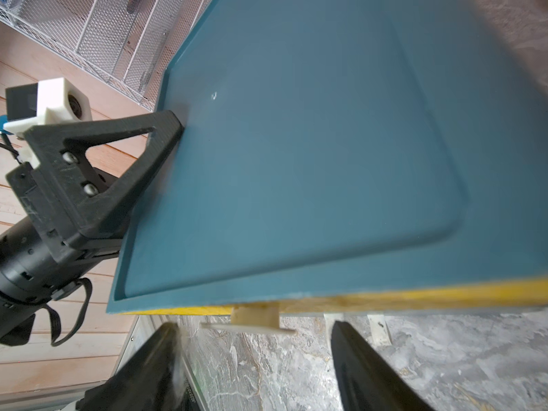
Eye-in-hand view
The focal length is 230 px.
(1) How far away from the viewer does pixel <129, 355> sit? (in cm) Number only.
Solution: 56.7
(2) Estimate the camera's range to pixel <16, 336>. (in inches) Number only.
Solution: 6.5
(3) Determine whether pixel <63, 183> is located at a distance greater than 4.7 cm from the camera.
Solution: Yes.
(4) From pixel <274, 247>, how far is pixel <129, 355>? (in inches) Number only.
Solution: 28.0
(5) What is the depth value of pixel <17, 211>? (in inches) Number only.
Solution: 15.3
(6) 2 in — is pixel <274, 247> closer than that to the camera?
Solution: No.
